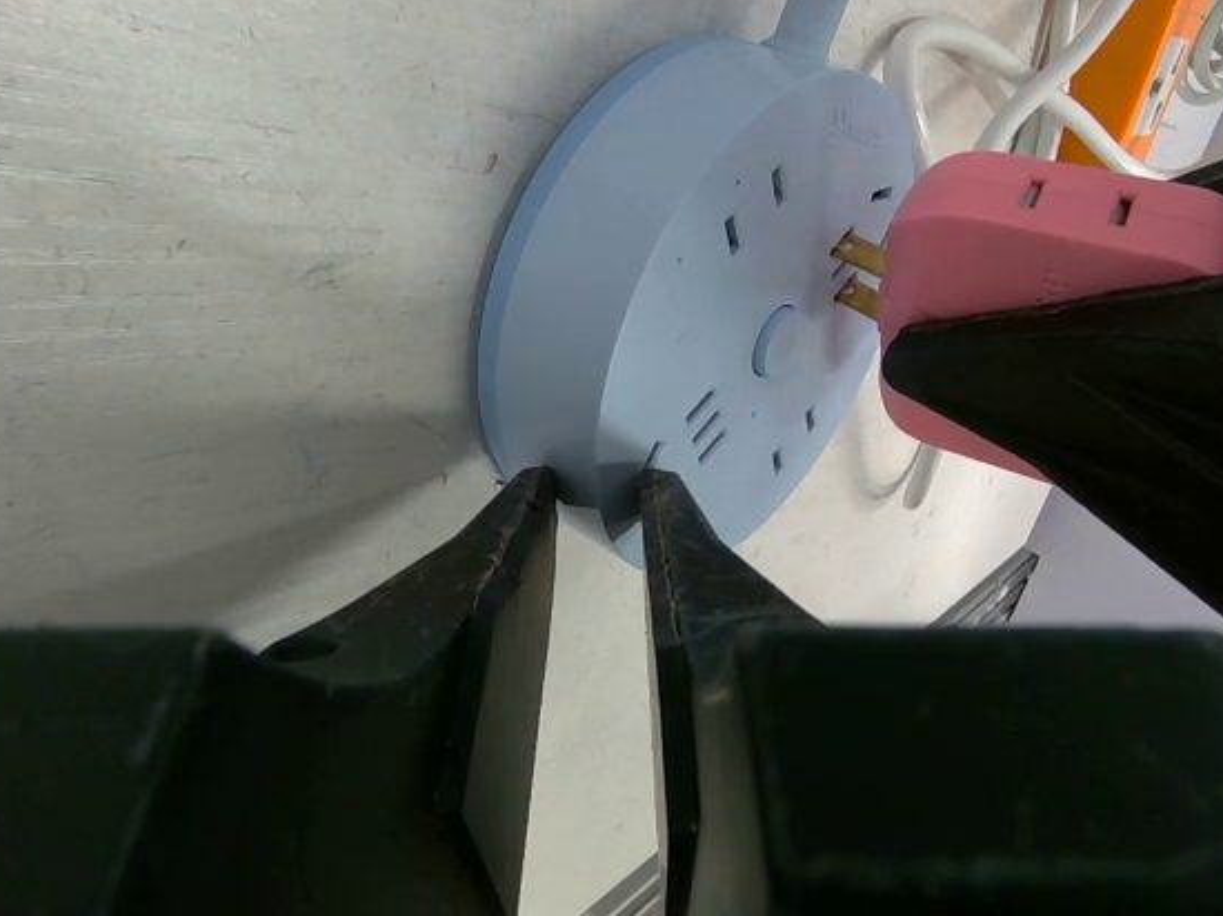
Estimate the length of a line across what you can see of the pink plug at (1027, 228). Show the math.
True size ≈ 5.8 cm
Endpoints: (859, 264), (1207, 190)
Size in pixels = √((1207 − 859)² + (264 − 190)²) = 356 px
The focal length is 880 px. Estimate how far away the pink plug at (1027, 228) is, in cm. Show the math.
Distance = focal length × true size / size in pixels = 880 × 5.8 / 356 = 14.3 cm
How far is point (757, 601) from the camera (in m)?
0.091
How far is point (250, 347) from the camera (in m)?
0.116
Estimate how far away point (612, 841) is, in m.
0.291
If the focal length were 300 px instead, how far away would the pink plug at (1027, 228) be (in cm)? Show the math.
Distance = focal length × true size / size in pixels = 300 × 5.8 / 356 = 4.9 cm
